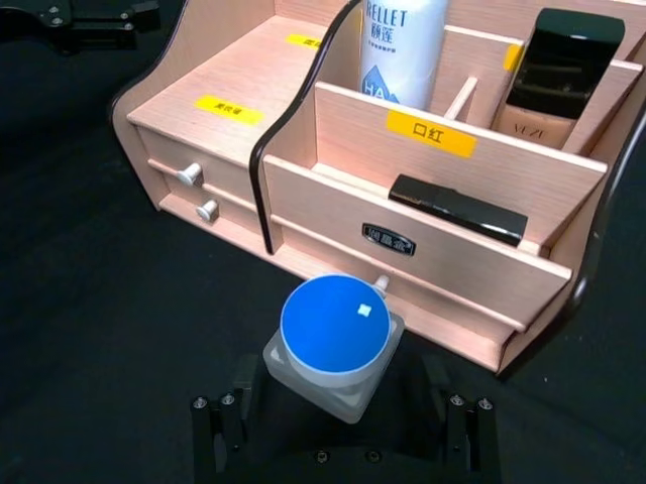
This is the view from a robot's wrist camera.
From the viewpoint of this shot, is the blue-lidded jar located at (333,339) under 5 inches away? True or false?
false
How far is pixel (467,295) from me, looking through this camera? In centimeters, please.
about 20.8 centimeters
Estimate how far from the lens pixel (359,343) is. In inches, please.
about 7.3 inches
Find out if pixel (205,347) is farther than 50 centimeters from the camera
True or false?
false
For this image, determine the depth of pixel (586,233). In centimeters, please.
about 17.1 centimeters
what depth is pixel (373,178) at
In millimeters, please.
about 261 millimeters
